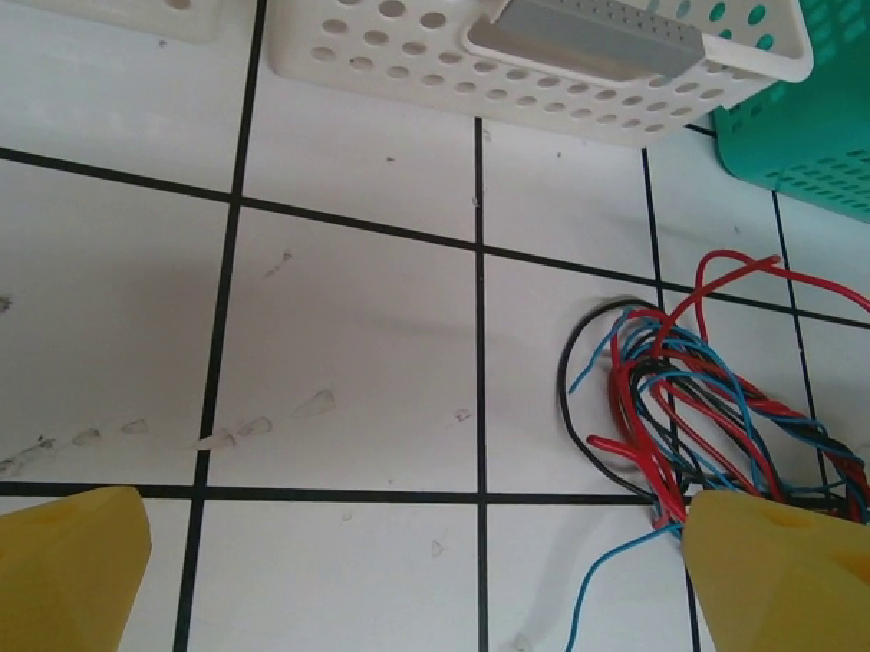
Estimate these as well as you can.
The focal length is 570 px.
From the wrist camera view, how far is the white basket at (371, 28) from the fingertips? I need it in centimetres. A rough figure will do. Use a full sentence.
Answer: The white basket at (371, 28) is located 16 cm from the end effector's fingertips.
Does the teal basket at (794, 141) lie left or right of the jaws? Use a full sentence.
Answer: Relative to the gripper, the teal basket at (794, 141) is on the right.
Depth of the teal basket at (794, 141) from the viewer? I need it in centimetres. A rough figure will do. Use a full sentence.
Answer: The camera is separated from the teal basket at (794, 141) by 27 cm.
